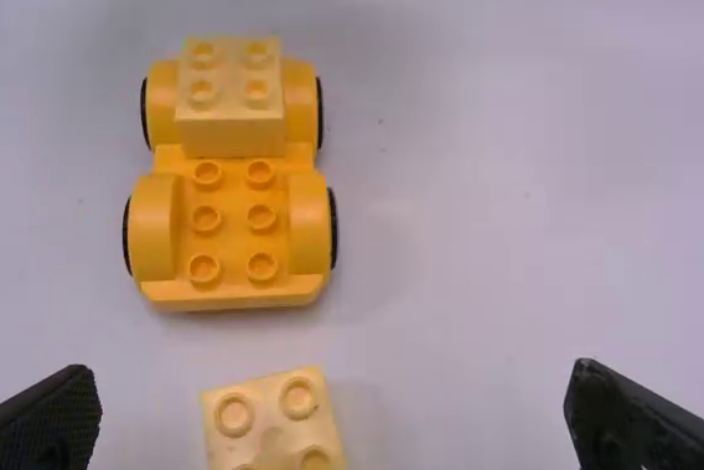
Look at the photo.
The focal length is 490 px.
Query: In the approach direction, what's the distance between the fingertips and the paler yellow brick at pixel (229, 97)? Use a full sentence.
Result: Along where the gripper points, the separation between its tips and the paler yellow brick at pixel (229, 97) is 76 millimeters.
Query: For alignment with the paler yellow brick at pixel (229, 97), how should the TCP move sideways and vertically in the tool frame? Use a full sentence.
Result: To face the paler yellow brick at pixel (229, 97) head-on, the hand should translate 30 millimeters to the left and 40 millimeters up.
